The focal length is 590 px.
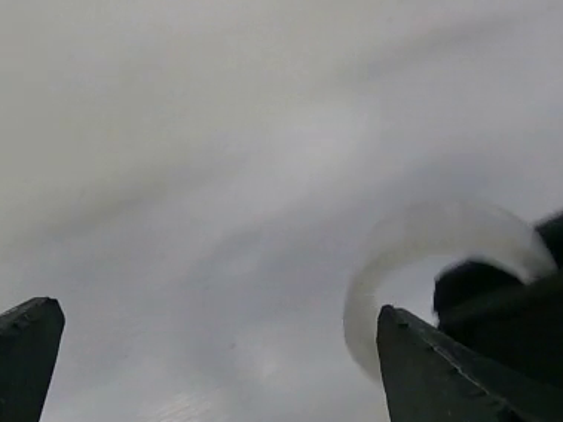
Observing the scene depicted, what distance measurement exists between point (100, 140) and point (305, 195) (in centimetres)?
12.3

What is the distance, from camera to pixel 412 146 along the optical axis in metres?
0.396

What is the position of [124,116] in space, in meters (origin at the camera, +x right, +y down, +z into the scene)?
(-0.079, -0.047, 0.291)

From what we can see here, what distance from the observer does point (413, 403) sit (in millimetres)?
118

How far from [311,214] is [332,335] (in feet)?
0.239

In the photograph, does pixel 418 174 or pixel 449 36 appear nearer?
pixel 418 174

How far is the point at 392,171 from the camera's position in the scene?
15.18 inches

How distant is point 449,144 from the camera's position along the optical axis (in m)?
0.416

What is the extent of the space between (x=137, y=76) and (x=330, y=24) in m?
0.133

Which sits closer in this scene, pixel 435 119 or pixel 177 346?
pixel 177 346

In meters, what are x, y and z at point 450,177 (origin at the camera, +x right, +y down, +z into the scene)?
(0.116, -0.022, 0.414)

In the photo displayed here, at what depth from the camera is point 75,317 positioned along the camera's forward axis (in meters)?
0.268

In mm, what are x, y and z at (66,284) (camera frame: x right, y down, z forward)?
(-102, 35, 267)

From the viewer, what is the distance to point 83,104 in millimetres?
281

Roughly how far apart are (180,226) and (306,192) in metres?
0.083

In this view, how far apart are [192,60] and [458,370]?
0.829ft

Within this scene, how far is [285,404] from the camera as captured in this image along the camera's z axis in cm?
32.7

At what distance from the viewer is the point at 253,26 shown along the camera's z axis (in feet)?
1.107

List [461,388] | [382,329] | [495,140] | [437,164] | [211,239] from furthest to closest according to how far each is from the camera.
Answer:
[495,140] > [437,164] > [211,239] > [382,329] > [461,388]

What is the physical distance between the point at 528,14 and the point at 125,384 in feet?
1.336

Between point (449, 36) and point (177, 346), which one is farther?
point (449, 36)

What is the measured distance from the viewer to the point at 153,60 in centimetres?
30.2

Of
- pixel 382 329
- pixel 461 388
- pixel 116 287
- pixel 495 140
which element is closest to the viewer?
pixel 461 388
